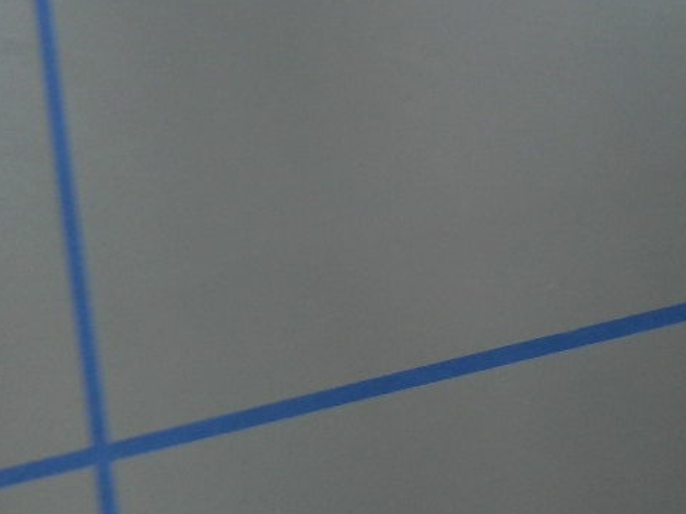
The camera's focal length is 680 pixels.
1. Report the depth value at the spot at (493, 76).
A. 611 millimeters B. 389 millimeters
B
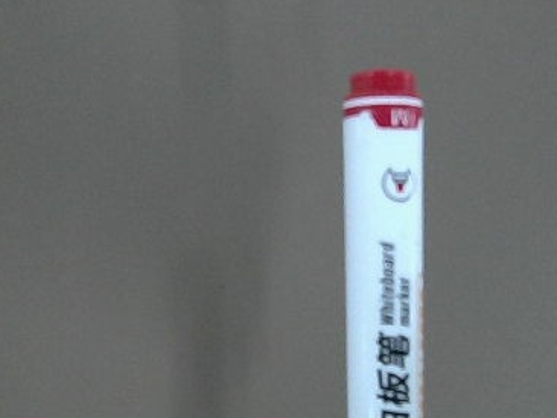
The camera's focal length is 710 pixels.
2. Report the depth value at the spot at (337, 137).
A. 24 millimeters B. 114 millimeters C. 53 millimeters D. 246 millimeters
D
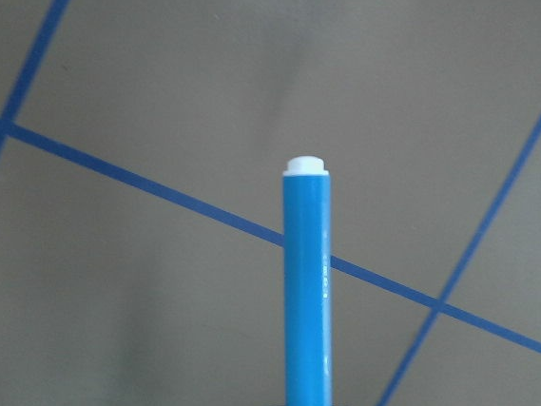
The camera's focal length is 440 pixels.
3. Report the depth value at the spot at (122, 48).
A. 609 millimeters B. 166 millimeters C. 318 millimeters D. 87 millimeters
C
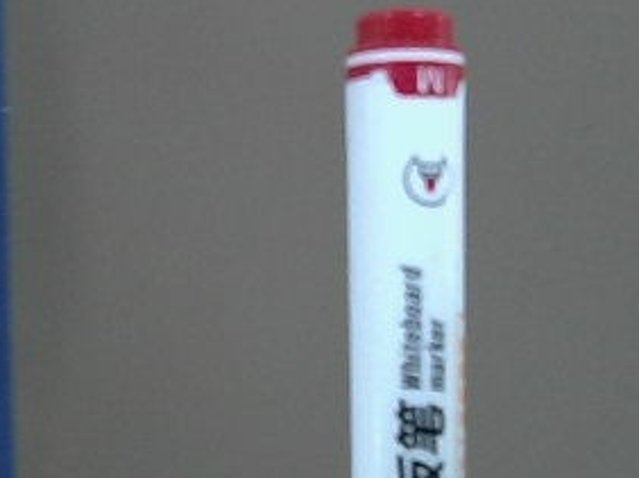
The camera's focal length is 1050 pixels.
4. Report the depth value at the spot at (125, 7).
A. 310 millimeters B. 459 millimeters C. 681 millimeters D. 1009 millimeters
A
